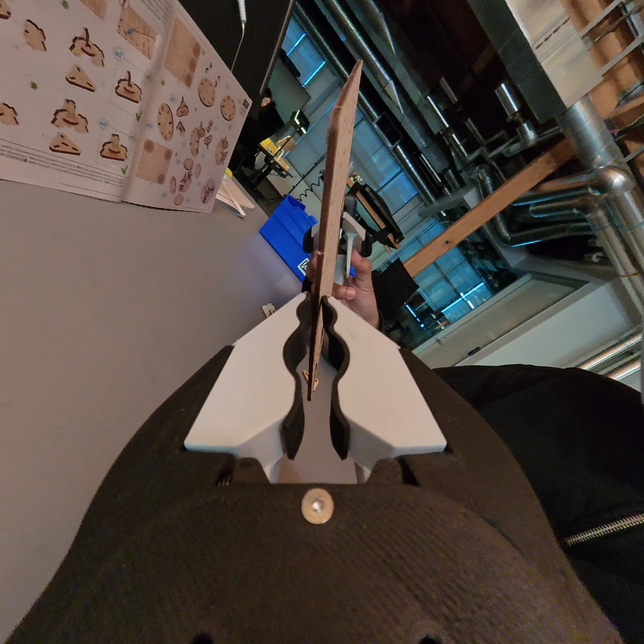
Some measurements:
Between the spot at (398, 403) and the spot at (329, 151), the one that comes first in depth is the spot at (398, 403).
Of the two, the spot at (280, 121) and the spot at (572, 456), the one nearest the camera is the spot at (572, 456).
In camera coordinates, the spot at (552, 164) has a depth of 254.8 cm.
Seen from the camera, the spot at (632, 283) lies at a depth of 231.8 cm.
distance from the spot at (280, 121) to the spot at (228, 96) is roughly 234.7 cm
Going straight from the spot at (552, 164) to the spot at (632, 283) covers 127.8 cm.
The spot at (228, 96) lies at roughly 33.1 cm from the camera.
